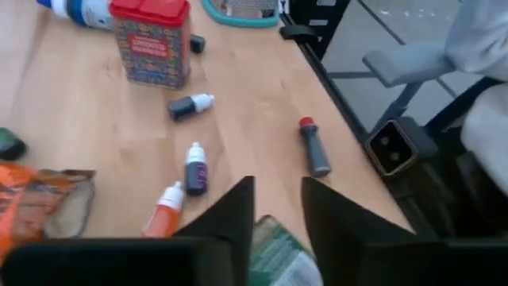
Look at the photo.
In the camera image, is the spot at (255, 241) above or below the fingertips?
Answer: Below
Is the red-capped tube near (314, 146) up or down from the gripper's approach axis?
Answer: Down
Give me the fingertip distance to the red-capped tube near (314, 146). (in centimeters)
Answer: Approx. 15.0 cm
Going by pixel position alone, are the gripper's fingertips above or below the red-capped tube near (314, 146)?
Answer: Below
